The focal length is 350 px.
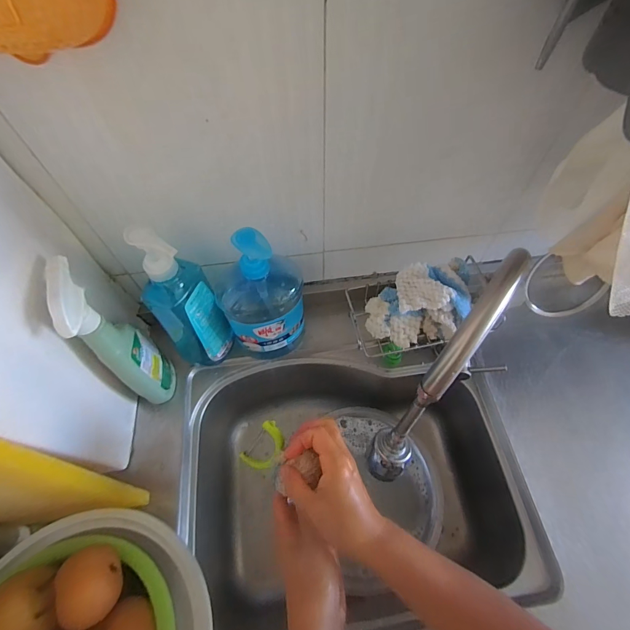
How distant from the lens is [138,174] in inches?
16.21

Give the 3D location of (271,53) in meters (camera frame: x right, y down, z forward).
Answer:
(-0.039, -0.239, 0.312)

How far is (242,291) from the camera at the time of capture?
50.5 cm

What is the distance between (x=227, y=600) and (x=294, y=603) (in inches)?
14.98

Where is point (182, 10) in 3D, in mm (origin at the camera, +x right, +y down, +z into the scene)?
(-107, -248, 279)

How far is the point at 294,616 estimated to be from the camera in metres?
0.322

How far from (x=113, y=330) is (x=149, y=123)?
251 millimetres

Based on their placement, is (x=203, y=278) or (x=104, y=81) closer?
(x=104, y=81)

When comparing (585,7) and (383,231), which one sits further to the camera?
(383,231)

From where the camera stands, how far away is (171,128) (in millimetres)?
369

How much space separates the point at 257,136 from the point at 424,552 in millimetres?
441

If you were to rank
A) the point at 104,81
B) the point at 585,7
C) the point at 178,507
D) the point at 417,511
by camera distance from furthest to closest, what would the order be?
the point at 417,511, the point at 178,507, the point at 104,81, the point at 585,7

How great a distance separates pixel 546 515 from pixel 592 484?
0.099m

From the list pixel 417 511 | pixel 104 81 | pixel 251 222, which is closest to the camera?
pixel 104 81

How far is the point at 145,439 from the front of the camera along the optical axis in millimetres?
572

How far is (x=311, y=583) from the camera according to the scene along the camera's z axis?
325 mm

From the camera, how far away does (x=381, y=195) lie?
474 millimetres

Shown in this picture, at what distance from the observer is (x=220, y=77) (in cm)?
32.6

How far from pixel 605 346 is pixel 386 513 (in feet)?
1.585

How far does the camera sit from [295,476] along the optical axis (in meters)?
0.368

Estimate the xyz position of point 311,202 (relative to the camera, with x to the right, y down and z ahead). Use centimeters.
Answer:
(-0.4, -15.6, 47.6)

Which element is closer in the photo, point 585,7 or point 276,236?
point 585,7

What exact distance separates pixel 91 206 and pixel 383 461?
0.467m
